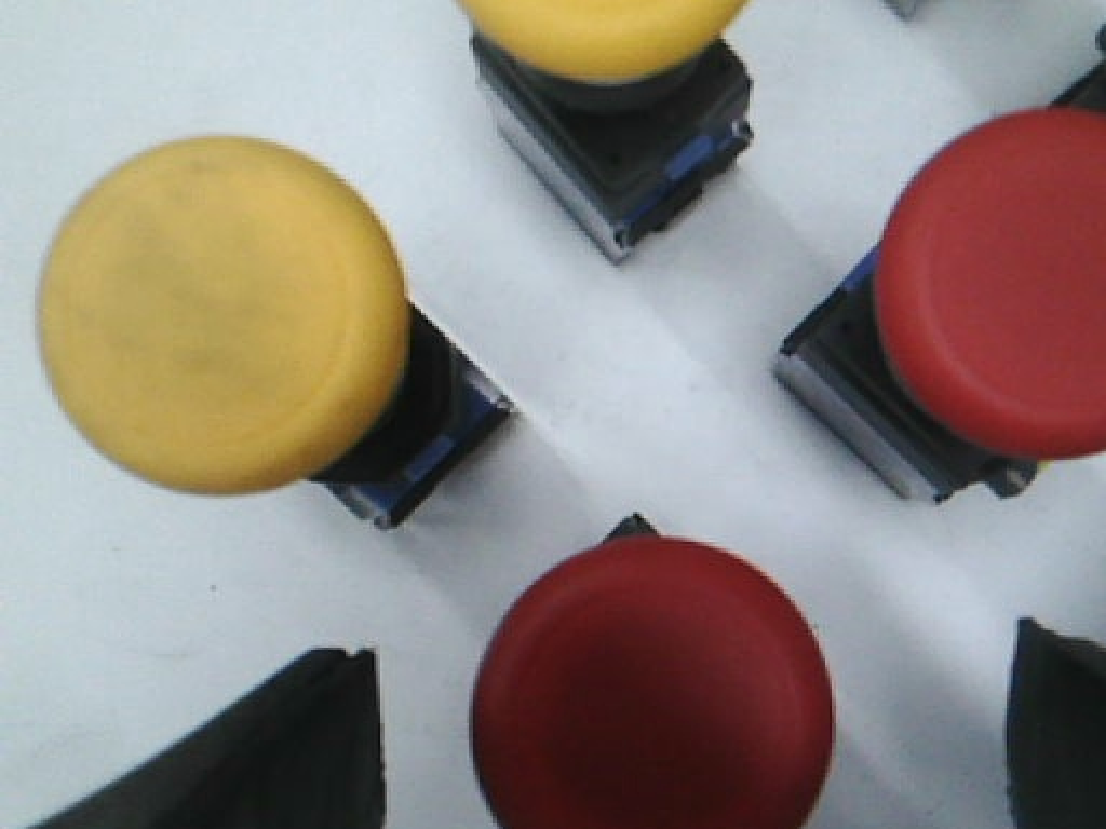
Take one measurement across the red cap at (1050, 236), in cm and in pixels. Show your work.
Actual size: about 3.8 cm
Opposite edges: (1050, 111), (1050, 456)
Size in pixels = 456 - 111 = 345 px
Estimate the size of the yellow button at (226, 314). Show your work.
Actual size: about 3.7 cm
Opposite edges: (39, 314), (407, 314)
Size in pixels = 407 - 39 = 368 px
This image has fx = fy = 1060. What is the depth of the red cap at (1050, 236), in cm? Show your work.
Distance from the camera = focal length * actual size / size in pixels = 1060 * 3.8 / 345 = 11.7 cm
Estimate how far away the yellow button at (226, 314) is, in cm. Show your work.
Distance from the camera = focal length * actual size / size in pixels = 1060 * 3.7 / 368 = 10.7 cm
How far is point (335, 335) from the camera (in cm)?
11.1
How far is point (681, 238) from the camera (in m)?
0.190
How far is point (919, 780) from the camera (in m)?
0.185
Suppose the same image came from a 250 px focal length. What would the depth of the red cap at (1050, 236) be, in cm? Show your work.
Distance from the camera = focal length * actual size / size in pixels = 250 * 3.8 / 345 = 2.8 cm
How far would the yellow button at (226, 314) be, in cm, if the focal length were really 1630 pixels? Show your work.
Distance from the camera = focal length * actual size / size in pixels = 1630 * 3.7 / 368 = 16.4 cm
